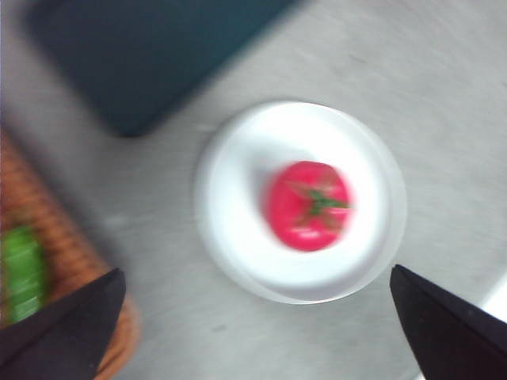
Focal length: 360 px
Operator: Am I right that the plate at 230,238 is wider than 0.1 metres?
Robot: Yes.
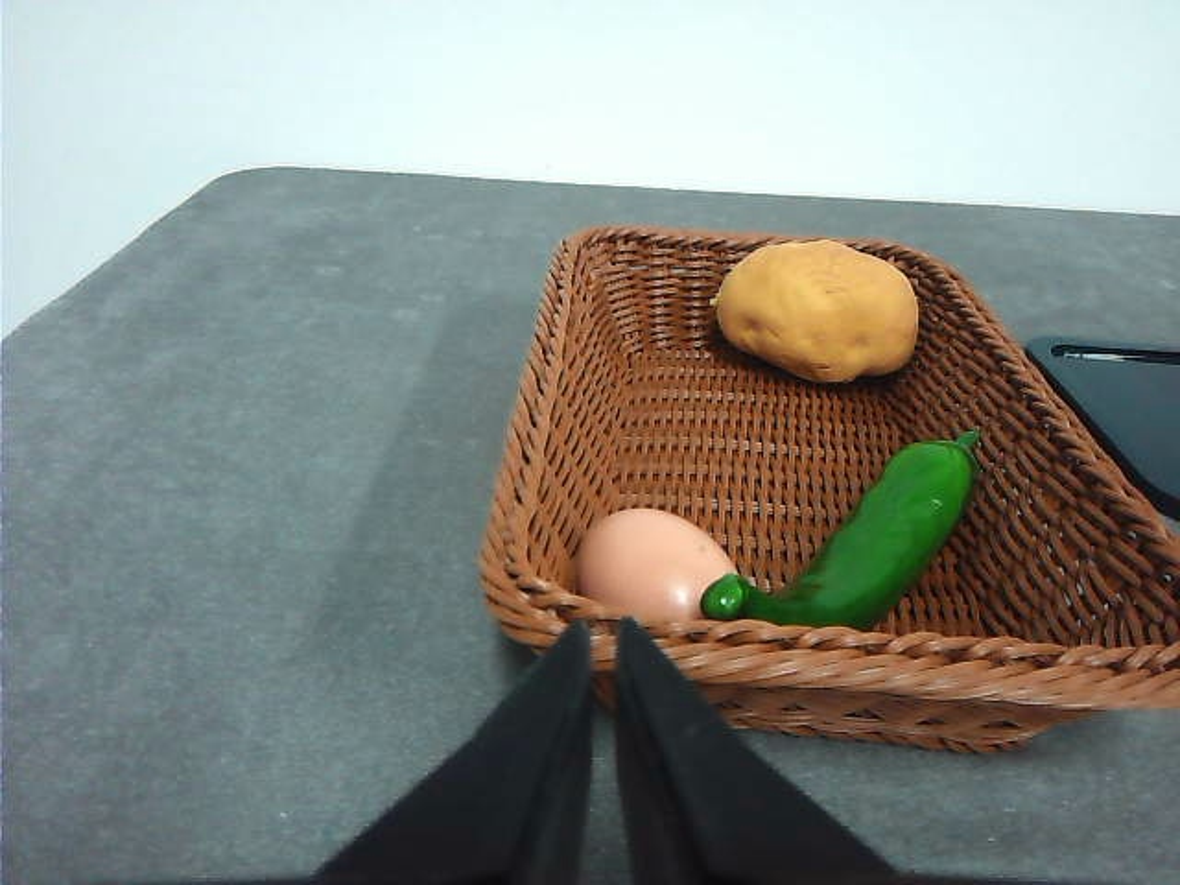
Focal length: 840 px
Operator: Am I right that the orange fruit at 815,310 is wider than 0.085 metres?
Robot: No.
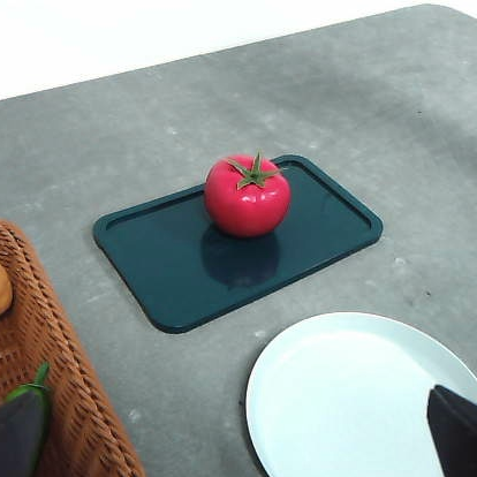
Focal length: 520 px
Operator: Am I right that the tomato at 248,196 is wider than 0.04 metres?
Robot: Yes.
